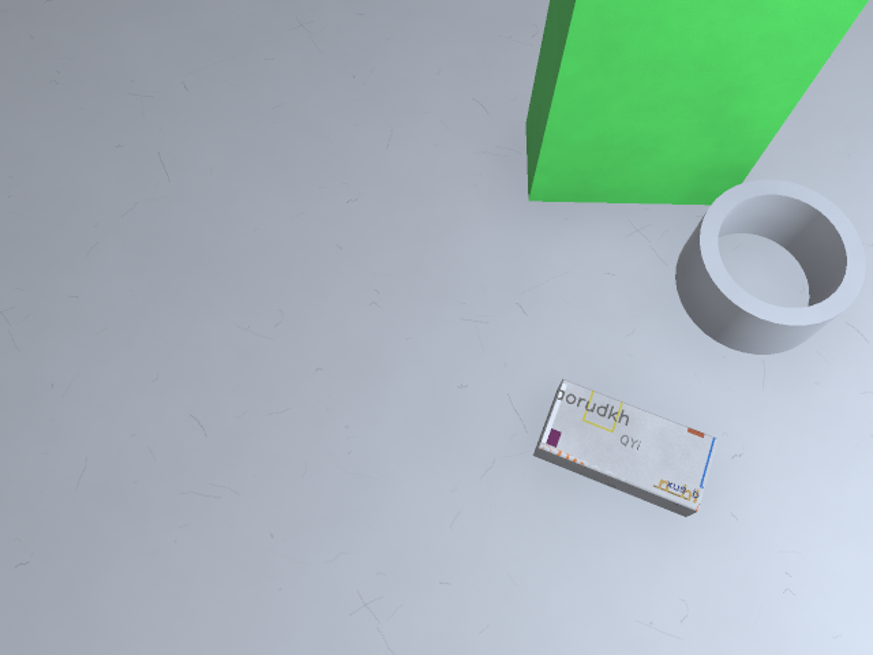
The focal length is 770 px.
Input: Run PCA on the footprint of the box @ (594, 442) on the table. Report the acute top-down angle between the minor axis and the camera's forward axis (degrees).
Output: 22
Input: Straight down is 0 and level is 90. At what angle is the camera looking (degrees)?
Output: 22
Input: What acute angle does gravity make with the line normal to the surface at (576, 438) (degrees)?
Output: 0
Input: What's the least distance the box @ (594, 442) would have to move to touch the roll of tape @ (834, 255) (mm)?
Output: 68
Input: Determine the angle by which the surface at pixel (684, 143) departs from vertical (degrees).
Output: 0
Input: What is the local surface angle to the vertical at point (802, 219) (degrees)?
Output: 0
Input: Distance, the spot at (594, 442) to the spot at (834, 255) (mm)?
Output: 191
